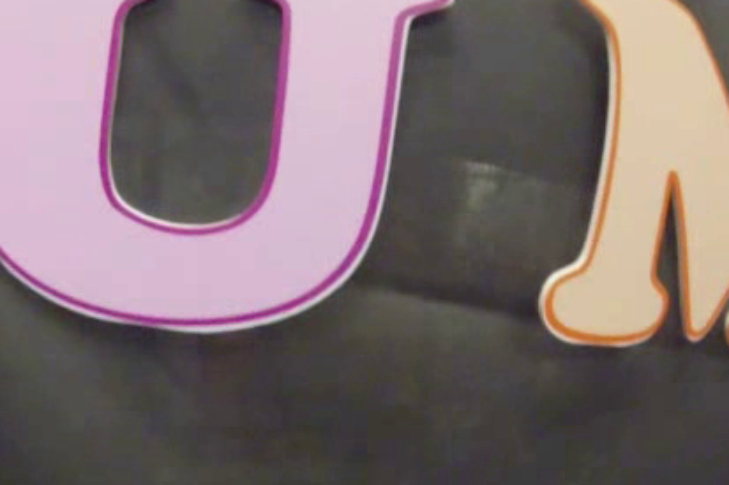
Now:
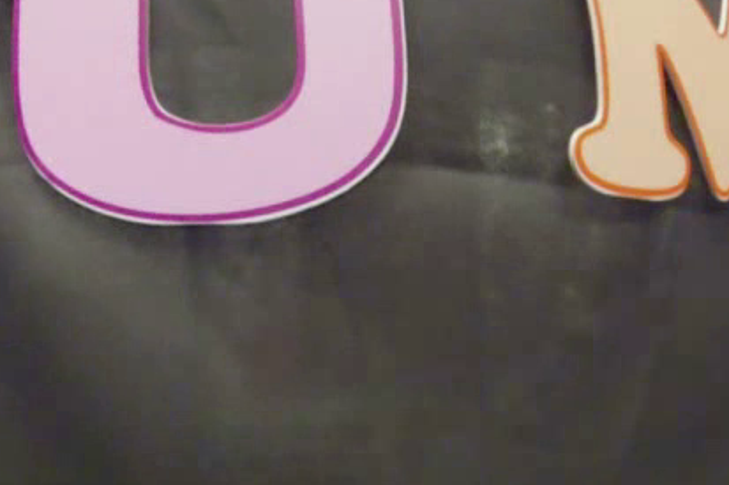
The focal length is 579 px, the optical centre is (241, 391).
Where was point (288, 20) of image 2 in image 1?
[268, 110]
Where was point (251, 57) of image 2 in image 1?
[223, 147]
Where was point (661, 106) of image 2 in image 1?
[654, 243]
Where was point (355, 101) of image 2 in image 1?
[323, 217]
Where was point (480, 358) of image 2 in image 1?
[412, 476]
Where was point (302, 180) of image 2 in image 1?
[256, 295]
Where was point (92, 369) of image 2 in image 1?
[33, 444]
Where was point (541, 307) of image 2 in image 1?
[481, 434]
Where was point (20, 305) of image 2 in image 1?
out of view
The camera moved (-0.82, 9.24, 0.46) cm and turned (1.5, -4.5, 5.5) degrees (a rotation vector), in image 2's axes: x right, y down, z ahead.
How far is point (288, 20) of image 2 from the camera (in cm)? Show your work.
Same point in image 1: (268, 110)
Lens distortion: too large to triangulate
Depth ~ 29.4 cm
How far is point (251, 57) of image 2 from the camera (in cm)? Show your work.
Same point in image 1: (223, 147)
Lens distortion: too large to triangulate
Depth ~ 31.3 cm
